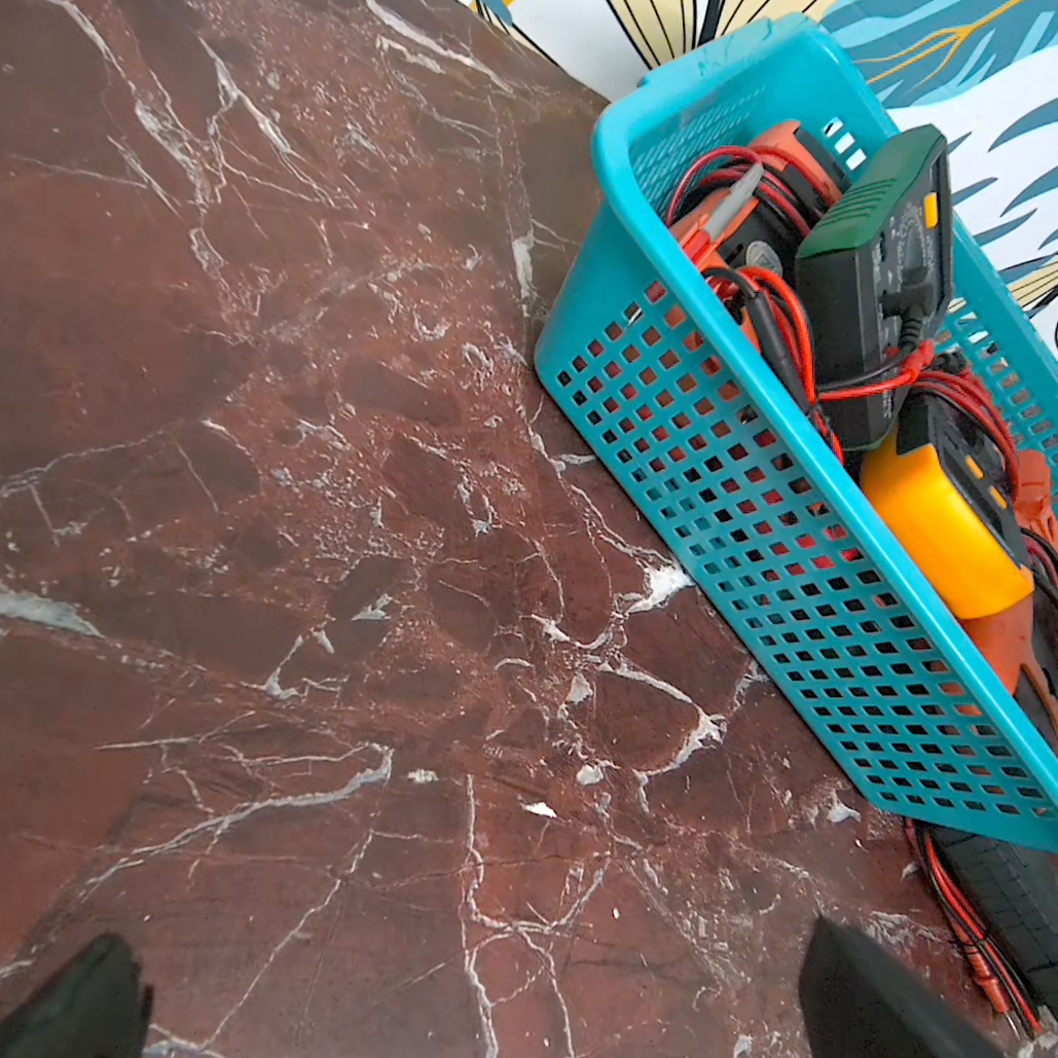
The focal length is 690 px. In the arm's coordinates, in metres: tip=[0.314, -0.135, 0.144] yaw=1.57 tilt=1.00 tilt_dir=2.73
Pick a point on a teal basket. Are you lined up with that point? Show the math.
Teal basket: pixel (771, 488)
Going straight down, the gripper lands at: (231, 922)
Gap right in the image ≈ 0.161 m
Gap up in the image ≈ 0.139 m
Image right, in the arm's axes = (cos(yaw), sin(yaw)) = (cos(1.57), sin(1.57)) = (0.001, 1.000)
Image up, in the arm's axes = (-sin(yaw), cos(yaw)) = (-1.000, 0.001)
Move = gap right · image right + gap up · image up = 0.161 · (0.001, 1.000) + 0.139 · (-1.000, 0.001) = (-0.139, 0.161) m
New position = tip + move = (0.314, -0.135) + (-0.139, 0.161) = (0.175, 0.026) m
Length of the move = √((-0.139)² + 0.161²) = 0.213 m
Lined up (within 0.02 m)? 0.213 ≥ 0.02, so no
